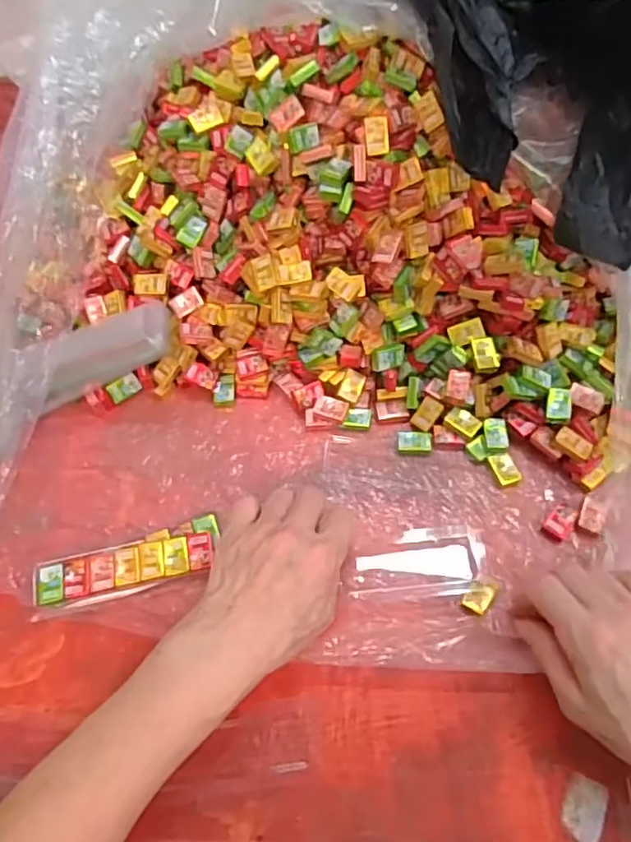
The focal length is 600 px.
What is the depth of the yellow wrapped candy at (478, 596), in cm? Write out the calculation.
Endpoints: (488, 581), (471, 613)
Physical size ~ 2.5 cm
Size in pixels = sqrt((488 - 471)**2 + (613 - 581)**2) = 36 px
Depth = focal length * physical size / size in pixels = 600 * 2.5 / 36 = 41.7 cm
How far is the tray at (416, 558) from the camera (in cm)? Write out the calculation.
Endpoints: (350, 562), (485, 561)
Physical size ~ 9.4 cm
Size in pixels = sqrt((485 - 350)**2 + (562 - 561)**2) = 135 px
Depth = focal length * physical size / size in pixels = 600 * 9.4 / 135 = 41.8 cm
